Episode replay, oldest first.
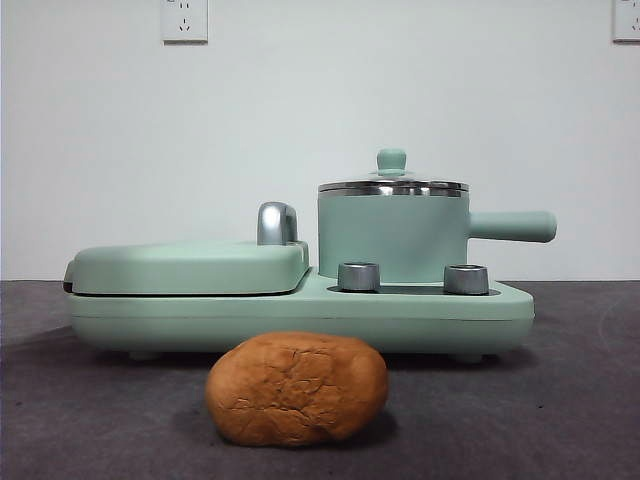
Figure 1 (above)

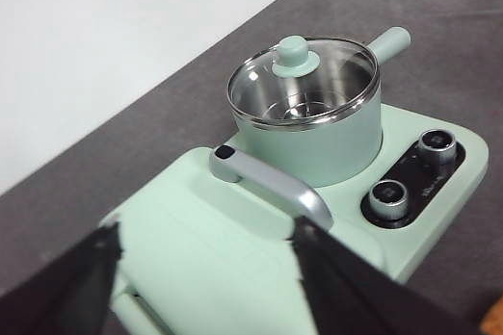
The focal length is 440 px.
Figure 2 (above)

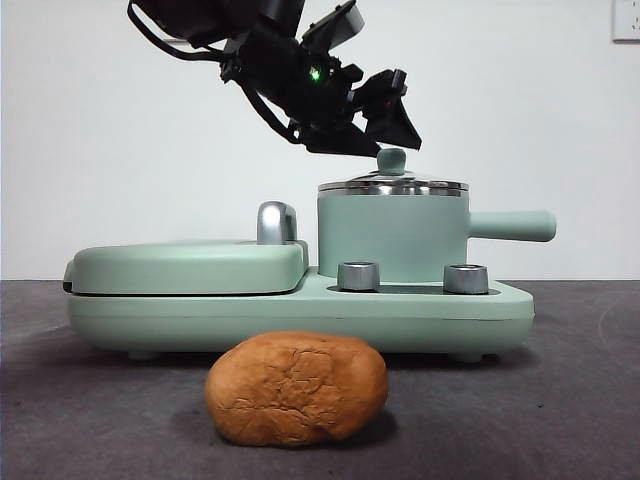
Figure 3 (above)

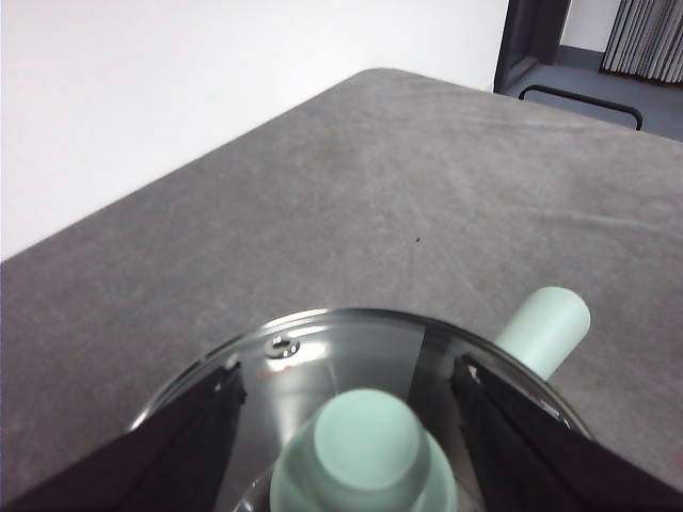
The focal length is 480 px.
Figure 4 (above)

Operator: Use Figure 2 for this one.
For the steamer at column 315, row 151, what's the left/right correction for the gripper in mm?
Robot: 104 millimetres right
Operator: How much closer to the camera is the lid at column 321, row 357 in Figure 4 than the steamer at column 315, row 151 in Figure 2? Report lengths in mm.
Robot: 228 millimetres
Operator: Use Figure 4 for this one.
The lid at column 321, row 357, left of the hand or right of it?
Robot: left
